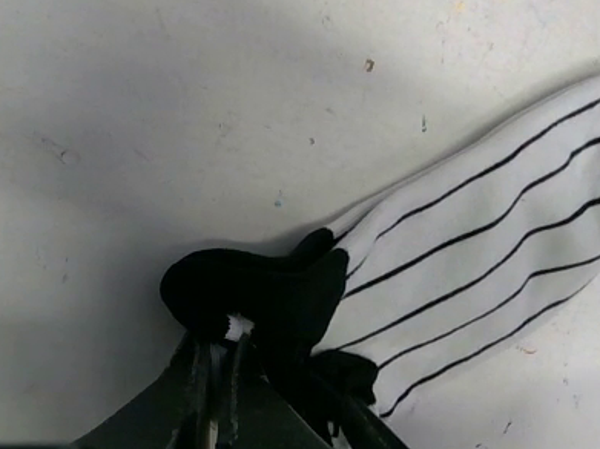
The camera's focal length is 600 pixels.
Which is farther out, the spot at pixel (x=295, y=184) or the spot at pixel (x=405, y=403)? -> The spot at pixel (x=405, y=403).
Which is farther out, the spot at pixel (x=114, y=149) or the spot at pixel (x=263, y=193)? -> The spot at pixel (x=263, y=193).
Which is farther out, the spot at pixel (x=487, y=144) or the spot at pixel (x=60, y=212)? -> The spot at pixel (x=487, y=144).
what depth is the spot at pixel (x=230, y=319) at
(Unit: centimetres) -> ~14.3 cm.
